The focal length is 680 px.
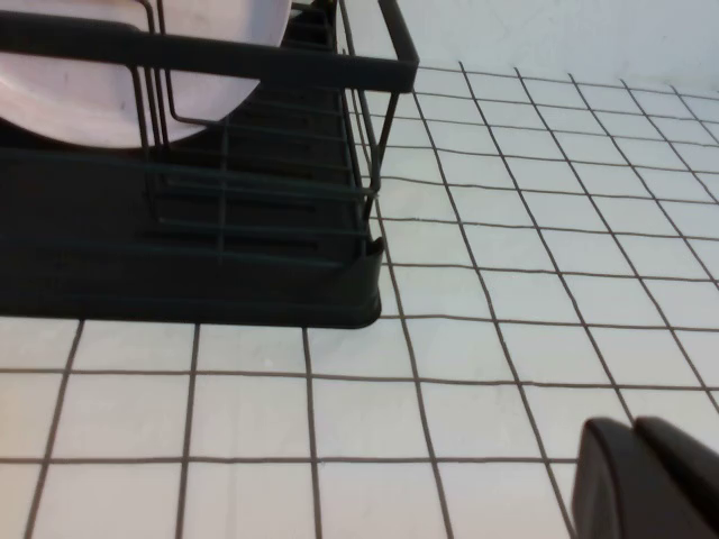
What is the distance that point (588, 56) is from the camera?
0.598 m

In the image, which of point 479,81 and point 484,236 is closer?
point 484,236

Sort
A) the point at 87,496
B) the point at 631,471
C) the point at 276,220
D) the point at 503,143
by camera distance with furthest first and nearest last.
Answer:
the point at 503,143 > the point at 276,220 > the point at 87,496 > the point at 631,471

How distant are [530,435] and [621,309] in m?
0.120

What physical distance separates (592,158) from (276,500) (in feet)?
1.204

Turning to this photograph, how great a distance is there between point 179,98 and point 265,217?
0.273 feet

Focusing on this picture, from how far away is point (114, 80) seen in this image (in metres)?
0.394

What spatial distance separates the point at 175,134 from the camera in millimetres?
389

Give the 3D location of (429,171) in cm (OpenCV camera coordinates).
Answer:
(5.5, -7.3, 46.6)

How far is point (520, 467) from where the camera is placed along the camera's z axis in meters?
0.312

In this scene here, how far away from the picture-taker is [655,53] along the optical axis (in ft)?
1.978

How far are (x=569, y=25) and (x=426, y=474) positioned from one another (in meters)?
0.434

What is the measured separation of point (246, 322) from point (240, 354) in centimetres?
1.9

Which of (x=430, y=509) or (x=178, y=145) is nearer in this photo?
(x=430, y=509)

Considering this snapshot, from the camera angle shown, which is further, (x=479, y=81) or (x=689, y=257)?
(x=479, y=81)

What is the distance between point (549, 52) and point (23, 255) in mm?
462

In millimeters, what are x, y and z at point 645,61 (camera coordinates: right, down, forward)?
(262, -192, 608)

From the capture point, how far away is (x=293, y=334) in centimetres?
34.2

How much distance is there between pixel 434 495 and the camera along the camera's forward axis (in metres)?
0.293

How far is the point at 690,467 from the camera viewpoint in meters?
0.094

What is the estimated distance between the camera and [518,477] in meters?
0.308

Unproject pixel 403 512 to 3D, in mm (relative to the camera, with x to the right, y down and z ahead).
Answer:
(22, 99, 285)

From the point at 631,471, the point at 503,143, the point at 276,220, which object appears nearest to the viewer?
the point at 631,471
